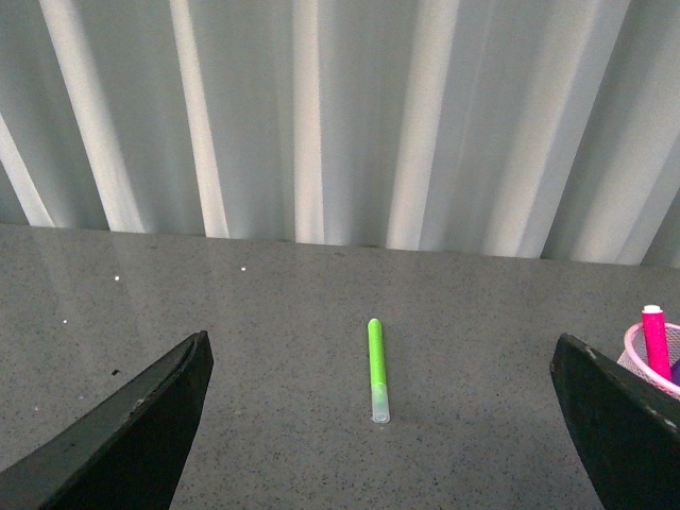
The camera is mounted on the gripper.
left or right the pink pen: Right
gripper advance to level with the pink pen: 0.218 meters
